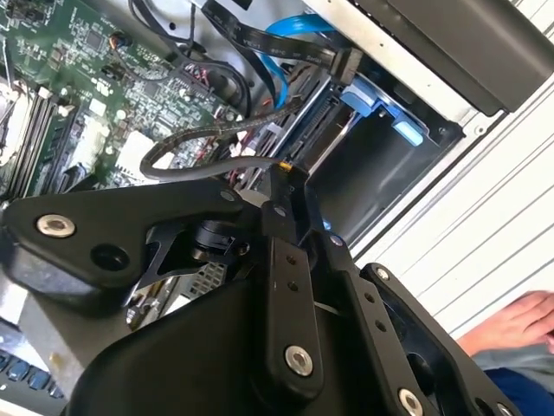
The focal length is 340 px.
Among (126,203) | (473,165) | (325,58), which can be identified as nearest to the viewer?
(126,203)

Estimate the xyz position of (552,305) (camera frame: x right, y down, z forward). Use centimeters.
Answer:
(42.9, 15.3, 52.5)

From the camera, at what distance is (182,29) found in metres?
0.295

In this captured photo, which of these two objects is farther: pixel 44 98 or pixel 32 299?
pixel 44 98

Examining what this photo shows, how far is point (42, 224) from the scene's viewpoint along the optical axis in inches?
2.71

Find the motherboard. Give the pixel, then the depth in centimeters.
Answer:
[94, 103], 32.0 centimeters

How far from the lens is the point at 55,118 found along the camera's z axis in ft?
0.997

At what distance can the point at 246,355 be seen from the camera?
71mm

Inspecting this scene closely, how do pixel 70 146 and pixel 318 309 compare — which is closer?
pixel 318 309

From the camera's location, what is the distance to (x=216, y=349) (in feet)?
0.227

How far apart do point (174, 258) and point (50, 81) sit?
0.991 ft

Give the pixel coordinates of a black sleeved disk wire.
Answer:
(208, 131)

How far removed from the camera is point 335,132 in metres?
0.184

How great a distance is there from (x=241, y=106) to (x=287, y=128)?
0.130 metres

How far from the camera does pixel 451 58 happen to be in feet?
0.479

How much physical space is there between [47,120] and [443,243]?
42.1cm

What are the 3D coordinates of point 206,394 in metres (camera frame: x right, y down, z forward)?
(-0.012, 0.033, 0.061)

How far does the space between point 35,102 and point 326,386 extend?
363mm

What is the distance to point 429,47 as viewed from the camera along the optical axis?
145 millimetres
